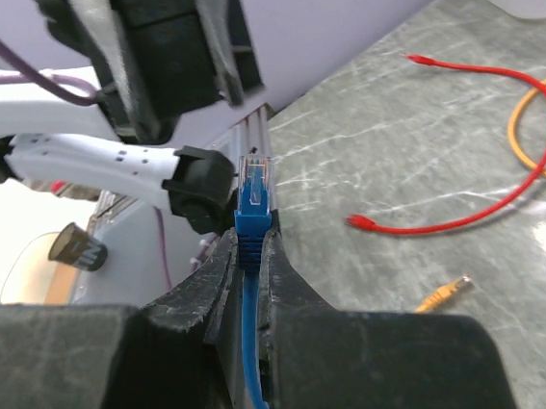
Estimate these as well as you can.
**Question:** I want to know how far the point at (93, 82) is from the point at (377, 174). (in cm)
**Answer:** About 31.9cm.

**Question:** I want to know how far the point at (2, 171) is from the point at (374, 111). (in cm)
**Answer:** About 47.4cm.

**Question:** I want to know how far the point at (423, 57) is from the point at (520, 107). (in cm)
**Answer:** About 15.2cm.

